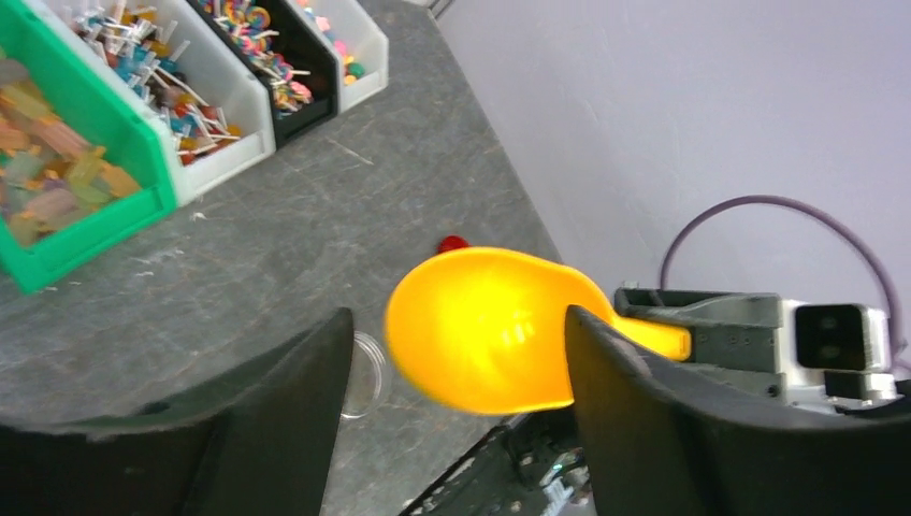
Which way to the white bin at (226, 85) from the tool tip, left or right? Left.
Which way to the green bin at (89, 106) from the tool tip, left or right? Left.
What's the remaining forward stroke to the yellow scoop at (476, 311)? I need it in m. 0.010 m.
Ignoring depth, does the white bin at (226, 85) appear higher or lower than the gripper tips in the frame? Higher.
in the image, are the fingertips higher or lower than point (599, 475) Higher.
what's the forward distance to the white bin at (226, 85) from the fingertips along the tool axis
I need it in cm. 32.5 cm.
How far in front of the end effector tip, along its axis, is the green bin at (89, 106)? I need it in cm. 22.4 cm.
